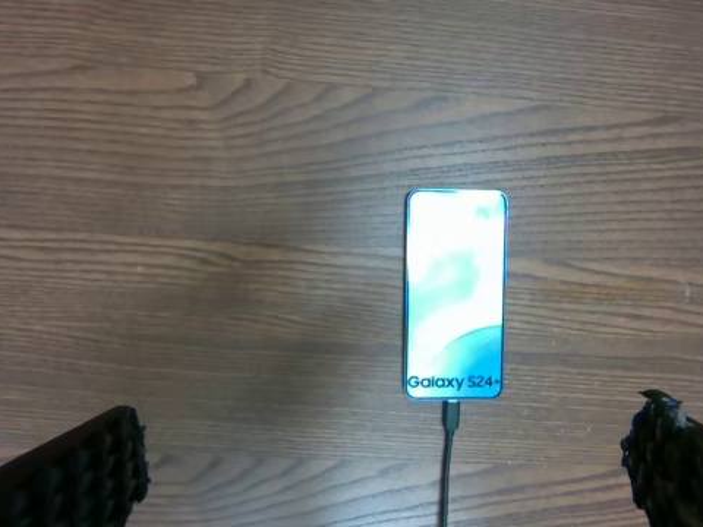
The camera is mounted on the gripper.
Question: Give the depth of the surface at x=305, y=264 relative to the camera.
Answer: 358 millimeters

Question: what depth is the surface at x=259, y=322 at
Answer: 359 millimeters

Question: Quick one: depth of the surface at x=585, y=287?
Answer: 363 millimeters

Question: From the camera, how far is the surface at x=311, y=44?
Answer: 352 millimeters

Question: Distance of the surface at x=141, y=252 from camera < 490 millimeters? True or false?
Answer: True

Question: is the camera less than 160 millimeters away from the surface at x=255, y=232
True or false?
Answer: False

